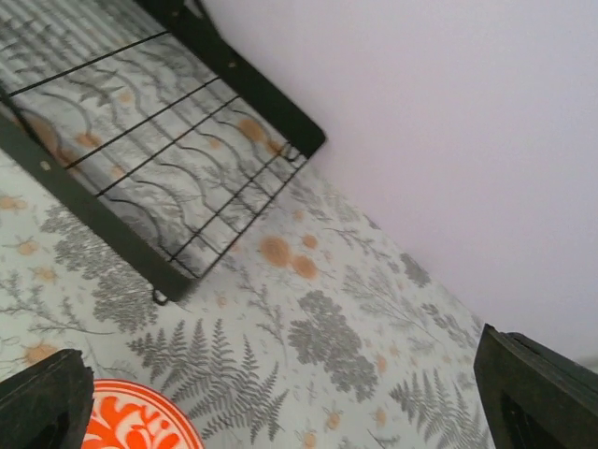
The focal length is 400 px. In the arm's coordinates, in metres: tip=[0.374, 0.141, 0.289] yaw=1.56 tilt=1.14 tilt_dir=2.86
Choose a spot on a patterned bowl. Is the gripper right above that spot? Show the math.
Patterned bowl: pixel (136, 421)
Going straight down, the gripper lands: below the image
Gap right in the image ≈ 0.001 m
Gap up in the image ≈ 0.014 m
Image right, in the arm's axes = (cos(yaw), sin(yaw)) = (cos(1.56), sin(1.56)) = (0.011, 1.000)
Image up, in the arm's axes = (-sin(yaw), cos(yaw)) = (-1.000, 0.011)
Move = gap right · image right + gap up · image up = 0.001 · (0.011, 1.000) + 0.014 · (-1.000, 0.011) = (-0.014, 0.001) m
New position = tip + move = (0.374, 0.141) + (-0.014, 0.001) = (0.360, 0.142) m
Length of the move = √((-0.014)² + 0.001²) = 0.014 m
Lined up (within 0.02 m)? 0.014 < 0.02, so yes
